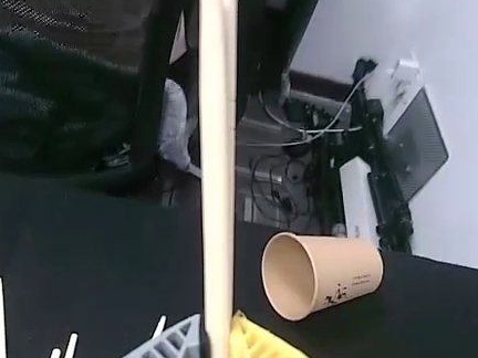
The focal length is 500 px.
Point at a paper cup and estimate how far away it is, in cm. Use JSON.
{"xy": [319, 274], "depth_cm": 38.8}
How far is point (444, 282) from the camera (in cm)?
50.5
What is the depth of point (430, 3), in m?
1.286
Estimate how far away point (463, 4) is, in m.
1.150
